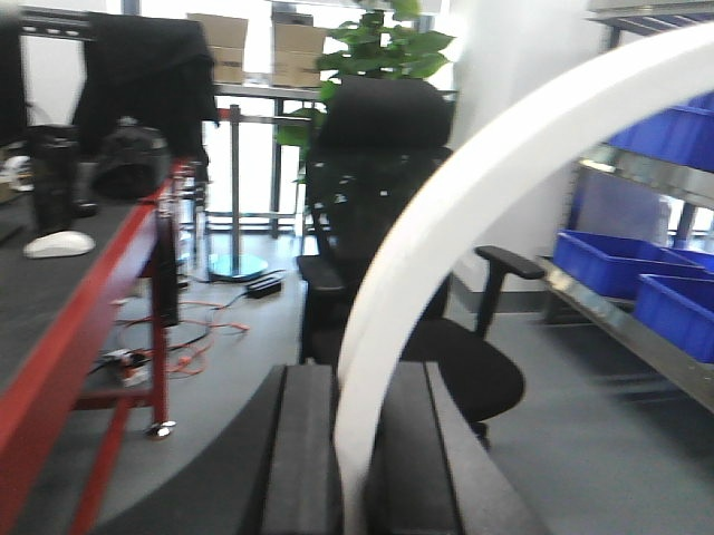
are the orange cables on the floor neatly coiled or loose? loose and tangled
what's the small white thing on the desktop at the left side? It looks like a computer mouse.
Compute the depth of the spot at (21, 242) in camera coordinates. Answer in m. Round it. The camera depth at the spot at (21, 242) is 1.0m.
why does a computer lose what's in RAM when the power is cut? RAM is volatile, so it needs constant power to hold its data.
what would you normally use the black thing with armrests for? sitting at a desk
